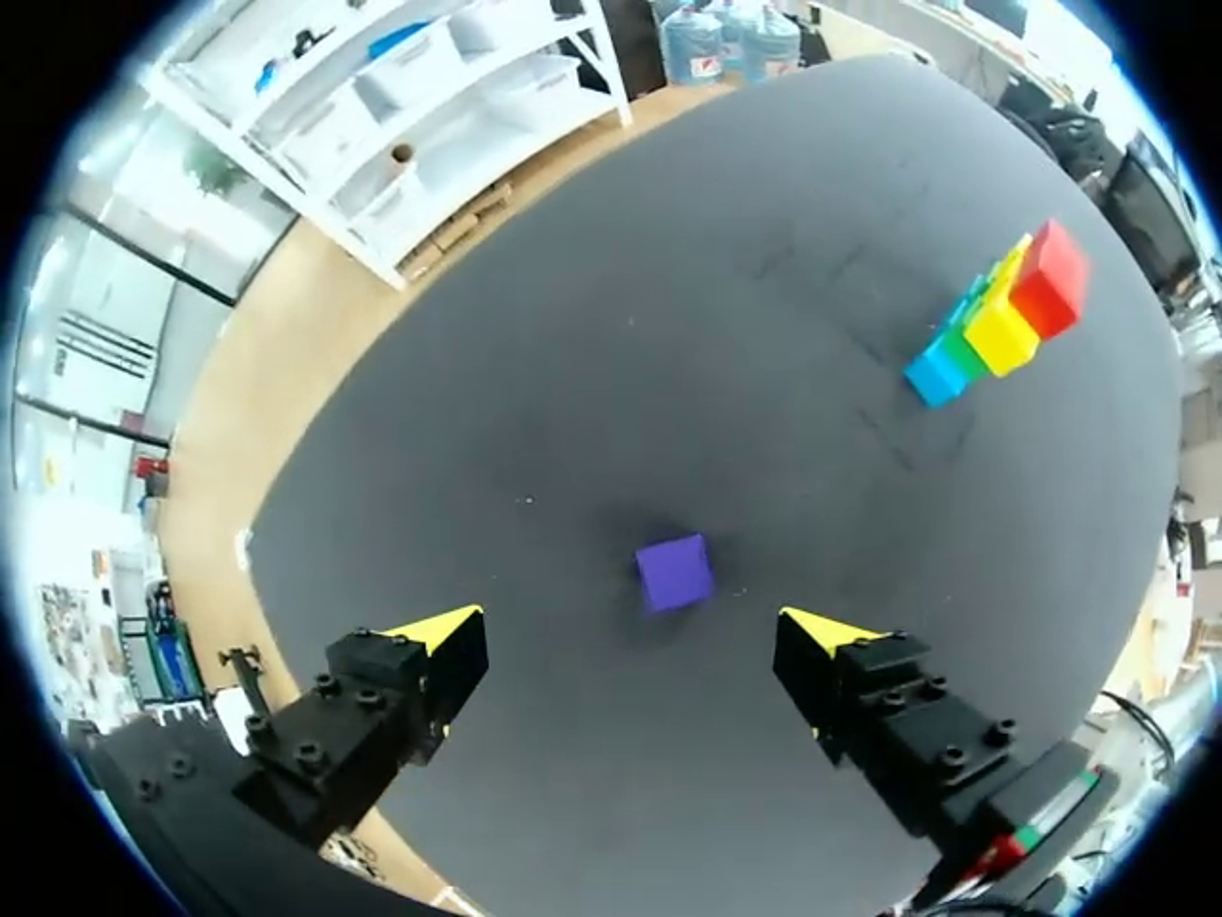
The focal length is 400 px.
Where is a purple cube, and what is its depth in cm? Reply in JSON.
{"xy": [674, 572], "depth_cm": 17.8}
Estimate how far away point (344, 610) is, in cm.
24.1
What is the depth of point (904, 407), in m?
0.197
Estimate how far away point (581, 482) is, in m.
0.224
